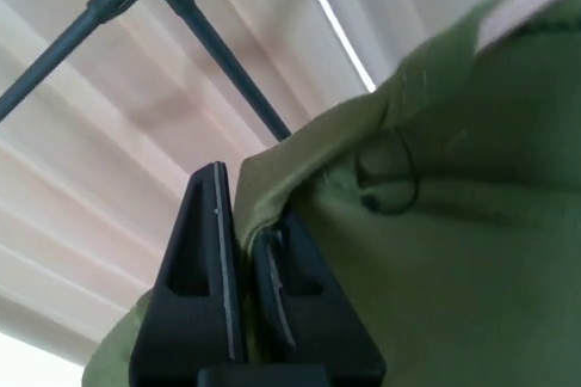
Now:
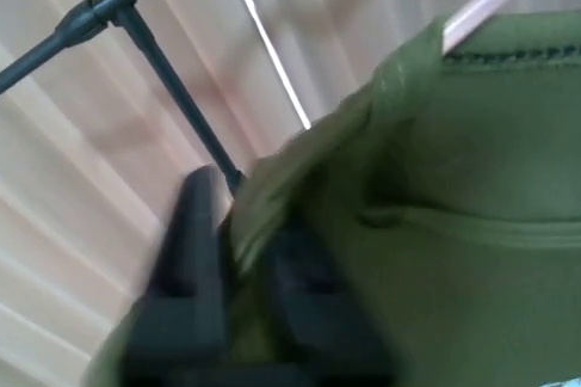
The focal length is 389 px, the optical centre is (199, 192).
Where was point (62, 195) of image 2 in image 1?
[111, 176]
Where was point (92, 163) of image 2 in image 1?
[137, 141]
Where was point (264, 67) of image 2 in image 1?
[312, 18]
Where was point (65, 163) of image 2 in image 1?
[109, 144]
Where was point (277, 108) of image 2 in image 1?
[329, 62]
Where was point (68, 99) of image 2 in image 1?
[106, 78]
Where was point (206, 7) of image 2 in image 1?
out of view
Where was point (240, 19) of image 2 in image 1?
out of view
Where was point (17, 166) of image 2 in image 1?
[64, 152]
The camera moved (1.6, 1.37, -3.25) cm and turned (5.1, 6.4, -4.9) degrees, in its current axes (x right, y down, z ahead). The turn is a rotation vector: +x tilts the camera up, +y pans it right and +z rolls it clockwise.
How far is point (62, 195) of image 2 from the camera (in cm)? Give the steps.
In image 1: (111, 176)
Lens distortion: small
Without the rotation = (111, 176) rotated by (-5.1, -6.4, 4.9) degrees = (64, 201)
Shift in y = 201 - 195 = 6 px, too small to triangulate
Depth by eye ~ 89.6 cm
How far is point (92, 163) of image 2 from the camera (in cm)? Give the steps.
In image 1: (137, 141)
Lens distortion: small
Without the rotation = (137, 141) rotated by (-5.1, -6.4, 4.9) degrees = (95, 168)
Shift in y = 168 - 163 = 5 px, too small to triangulate
Depth by eye ~ 81.4 cm
